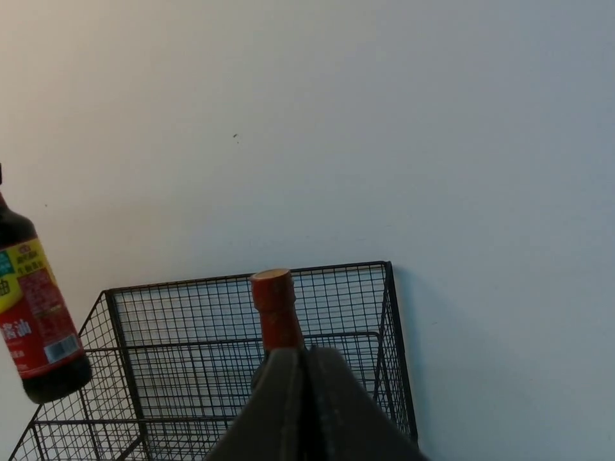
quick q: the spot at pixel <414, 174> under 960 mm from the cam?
yes
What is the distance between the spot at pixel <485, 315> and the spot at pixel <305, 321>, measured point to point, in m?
0.194 m
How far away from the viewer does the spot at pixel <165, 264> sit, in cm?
Somewhere near 69.1 cm.
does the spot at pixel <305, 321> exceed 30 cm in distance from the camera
yes
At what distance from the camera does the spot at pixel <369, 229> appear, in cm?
Around 61.5 cm.
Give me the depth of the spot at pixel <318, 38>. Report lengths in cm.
Maybe 58.3 cm.
